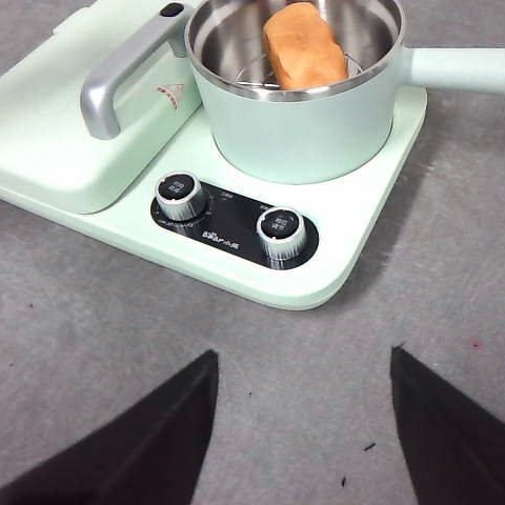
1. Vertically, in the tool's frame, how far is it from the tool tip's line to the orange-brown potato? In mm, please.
Up: 85 millimeters.
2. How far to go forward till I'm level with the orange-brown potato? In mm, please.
About 255 millimeters.
